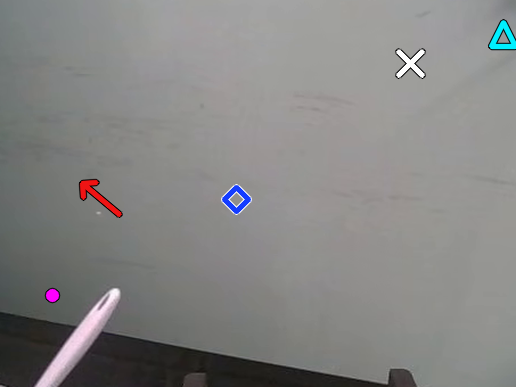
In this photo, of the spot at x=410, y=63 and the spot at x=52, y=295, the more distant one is the spot at x=52, y=295.
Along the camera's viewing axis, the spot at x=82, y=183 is 80.0 centimeters out.
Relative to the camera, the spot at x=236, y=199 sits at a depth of 76.3 centimeters.
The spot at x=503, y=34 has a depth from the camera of 64.0 centimeters.
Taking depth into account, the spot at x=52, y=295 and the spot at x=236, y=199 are 42.0 centimeters apart.
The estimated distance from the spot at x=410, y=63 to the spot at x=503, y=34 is 13.2 centimeters.
